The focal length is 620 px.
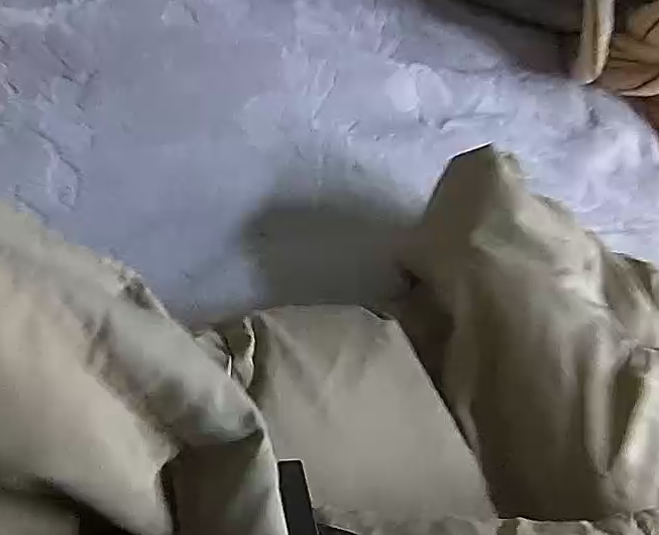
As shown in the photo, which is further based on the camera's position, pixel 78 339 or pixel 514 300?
pixel 514 300

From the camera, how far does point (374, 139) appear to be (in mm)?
284

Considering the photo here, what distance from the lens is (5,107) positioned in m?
0.214

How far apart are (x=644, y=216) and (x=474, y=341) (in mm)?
242

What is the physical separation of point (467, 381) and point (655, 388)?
0.067 m

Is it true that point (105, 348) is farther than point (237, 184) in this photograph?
No

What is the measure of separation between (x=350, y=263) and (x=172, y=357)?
14.7cm

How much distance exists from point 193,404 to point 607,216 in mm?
308

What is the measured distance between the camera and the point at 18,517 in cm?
8.9

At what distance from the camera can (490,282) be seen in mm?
185

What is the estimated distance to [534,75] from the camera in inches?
15.62

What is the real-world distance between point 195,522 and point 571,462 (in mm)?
129

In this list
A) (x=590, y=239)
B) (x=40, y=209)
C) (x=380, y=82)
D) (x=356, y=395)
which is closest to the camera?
(x=356, y=395)

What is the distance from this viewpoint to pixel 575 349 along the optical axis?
17.8 cm

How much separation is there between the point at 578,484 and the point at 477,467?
34mm

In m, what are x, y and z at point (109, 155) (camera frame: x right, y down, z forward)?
(-0.081, -0.043, 0.221)

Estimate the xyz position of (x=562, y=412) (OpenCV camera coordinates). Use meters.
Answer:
(0.071, 0.041, 0.174)

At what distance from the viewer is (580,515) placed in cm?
17.4

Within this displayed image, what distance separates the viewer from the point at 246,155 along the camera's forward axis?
9.72 inches

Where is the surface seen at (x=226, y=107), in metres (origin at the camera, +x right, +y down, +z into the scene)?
(-0.042, -0.069, 0.258)

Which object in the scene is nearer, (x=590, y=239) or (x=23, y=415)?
(x=23, y=415)

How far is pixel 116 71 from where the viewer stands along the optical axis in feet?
0.806

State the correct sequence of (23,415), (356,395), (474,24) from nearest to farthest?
(23,415) < (356,395) < (474,24)
